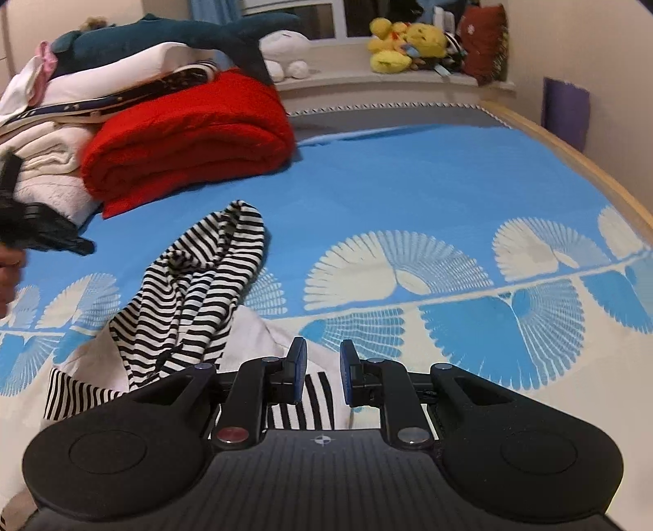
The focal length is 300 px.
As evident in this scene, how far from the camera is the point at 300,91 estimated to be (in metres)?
1.07

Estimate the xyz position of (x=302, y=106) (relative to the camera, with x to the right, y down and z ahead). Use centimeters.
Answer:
(-9.3, -63.5, 110.9)

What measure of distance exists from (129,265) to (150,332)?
23.0 cm

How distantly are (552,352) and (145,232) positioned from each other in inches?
31.76

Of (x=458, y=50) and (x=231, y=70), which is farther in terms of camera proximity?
(x=458, y=50)

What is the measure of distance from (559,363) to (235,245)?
1.704 feet

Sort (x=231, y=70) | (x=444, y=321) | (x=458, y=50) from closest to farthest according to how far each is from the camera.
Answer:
(x=444, y=321) < (x=231, y=70) < (x=458, y=50)

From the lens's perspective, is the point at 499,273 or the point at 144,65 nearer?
the point at 499,273

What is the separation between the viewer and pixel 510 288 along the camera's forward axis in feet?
1.32

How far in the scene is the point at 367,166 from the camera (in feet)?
2.38

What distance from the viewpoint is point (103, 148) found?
1.890 feet

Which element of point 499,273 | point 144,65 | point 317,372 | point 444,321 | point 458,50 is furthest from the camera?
point 458,50

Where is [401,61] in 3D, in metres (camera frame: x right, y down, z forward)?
(0.301, -0.820, 1.011)

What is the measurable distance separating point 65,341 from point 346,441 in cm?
58.6

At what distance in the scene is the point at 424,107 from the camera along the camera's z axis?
107.6 centimetres

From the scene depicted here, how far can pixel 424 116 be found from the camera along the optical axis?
99.0cm

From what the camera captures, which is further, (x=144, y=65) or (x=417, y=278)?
(x=144, y=65)

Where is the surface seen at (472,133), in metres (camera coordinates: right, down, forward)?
(0.472, -0.432, 0.853)

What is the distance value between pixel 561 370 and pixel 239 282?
46.7 centimetres

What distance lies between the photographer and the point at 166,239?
588 mm

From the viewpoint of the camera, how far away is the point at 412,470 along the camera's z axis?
1.80 inches

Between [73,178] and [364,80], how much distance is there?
1.09m

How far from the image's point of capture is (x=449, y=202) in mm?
581
